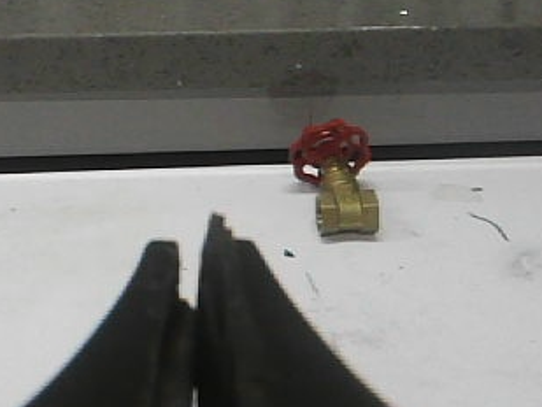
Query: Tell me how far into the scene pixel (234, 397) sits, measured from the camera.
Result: 8.6 centimetres
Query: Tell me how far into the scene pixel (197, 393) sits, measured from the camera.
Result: 10.7 centimetres
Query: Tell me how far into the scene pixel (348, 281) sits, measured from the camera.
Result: 46.9 centimetres
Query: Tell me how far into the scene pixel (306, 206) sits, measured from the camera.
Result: 53.8 centimetres
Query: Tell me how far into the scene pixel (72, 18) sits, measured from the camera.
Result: 55.8 centimetres
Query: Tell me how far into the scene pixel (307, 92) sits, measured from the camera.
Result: 56.9 centimetres
